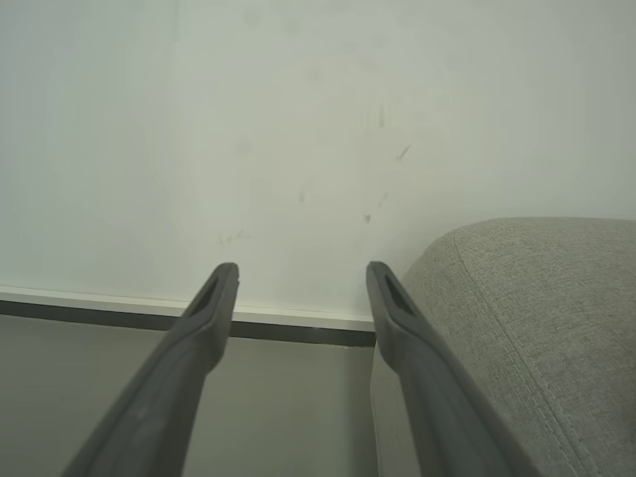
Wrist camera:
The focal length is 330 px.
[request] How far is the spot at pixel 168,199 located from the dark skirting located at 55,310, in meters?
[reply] Straight line: 0.348 m.
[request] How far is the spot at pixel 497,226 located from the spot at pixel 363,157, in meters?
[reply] Straight line: 0.179 m.
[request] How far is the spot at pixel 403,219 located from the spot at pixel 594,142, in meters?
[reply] Straight line: 0.226 m.
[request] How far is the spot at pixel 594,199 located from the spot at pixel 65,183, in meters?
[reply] Straight line: 0.687 m.
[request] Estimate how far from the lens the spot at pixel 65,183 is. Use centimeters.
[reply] About 43.5 cm from the camera.
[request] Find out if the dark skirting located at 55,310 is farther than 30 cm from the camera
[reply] Yes
